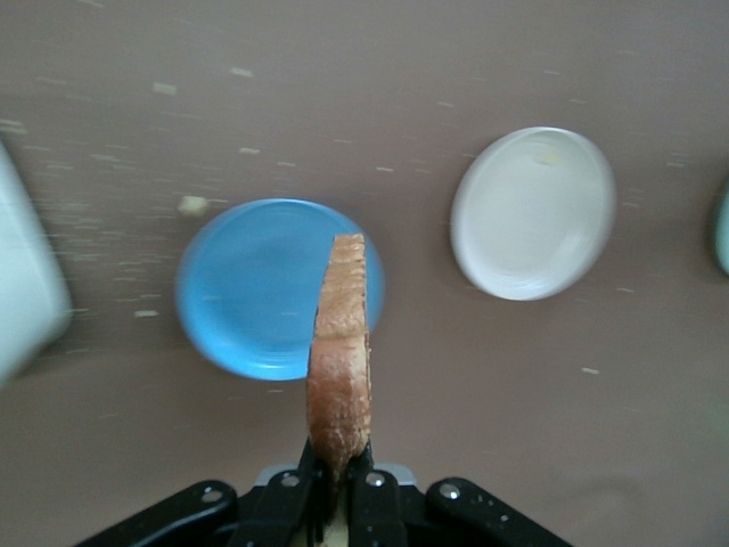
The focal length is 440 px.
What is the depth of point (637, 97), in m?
0.508
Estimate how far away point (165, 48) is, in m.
0.379
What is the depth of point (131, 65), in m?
0.377
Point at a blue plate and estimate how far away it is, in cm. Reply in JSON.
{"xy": [254, 267], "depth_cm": 45.3}
